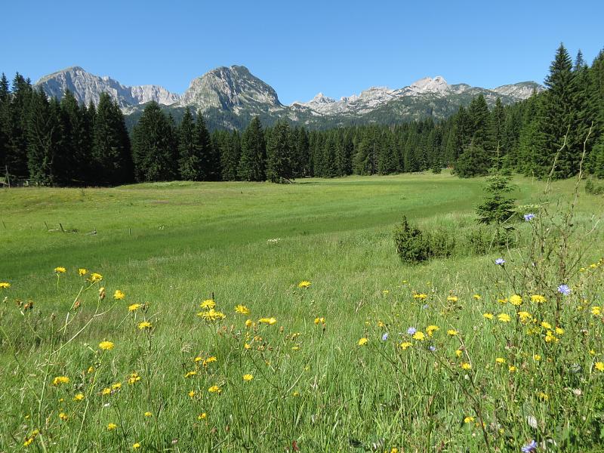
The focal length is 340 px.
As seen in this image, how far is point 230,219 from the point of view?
32.8 meters

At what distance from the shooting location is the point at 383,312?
211 inches

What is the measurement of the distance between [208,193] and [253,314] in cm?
4800

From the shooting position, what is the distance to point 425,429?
77.4 inches

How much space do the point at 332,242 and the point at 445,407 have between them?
1644cm

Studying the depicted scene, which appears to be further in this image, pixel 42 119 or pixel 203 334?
pixel 42 119

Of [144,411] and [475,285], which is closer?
[144,411]

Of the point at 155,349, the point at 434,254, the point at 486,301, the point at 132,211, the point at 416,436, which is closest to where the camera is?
the point at 416,436

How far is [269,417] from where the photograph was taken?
2.36 meters

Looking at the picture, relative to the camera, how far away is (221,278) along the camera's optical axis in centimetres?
1261

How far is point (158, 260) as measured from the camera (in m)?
16.6

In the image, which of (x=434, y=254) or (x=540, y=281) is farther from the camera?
(x=434, y=254)

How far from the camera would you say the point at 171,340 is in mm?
4684

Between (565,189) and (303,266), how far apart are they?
29.3 metres

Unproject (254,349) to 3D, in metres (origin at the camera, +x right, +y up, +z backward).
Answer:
(-0.48, -1.26, -3.46)

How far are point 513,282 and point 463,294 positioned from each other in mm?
4147

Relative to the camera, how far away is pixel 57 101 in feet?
214

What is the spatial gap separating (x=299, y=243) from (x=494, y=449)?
58.1 ft

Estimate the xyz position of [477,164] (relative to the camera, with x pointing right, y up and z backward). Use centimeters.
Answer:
(4077, 1429, -7831)

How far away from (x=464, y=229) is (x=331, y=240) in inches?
289

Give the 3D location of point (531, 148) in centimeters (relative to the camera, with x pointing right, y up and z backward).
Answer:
(3686, 1253, -5406)

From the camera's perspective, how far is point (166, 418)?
96.4 inches

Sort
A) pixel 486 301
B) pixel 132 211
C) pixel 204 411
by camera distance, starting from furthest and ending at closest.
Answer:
pixel 132 211
pixel 486 301
pixel 204 411
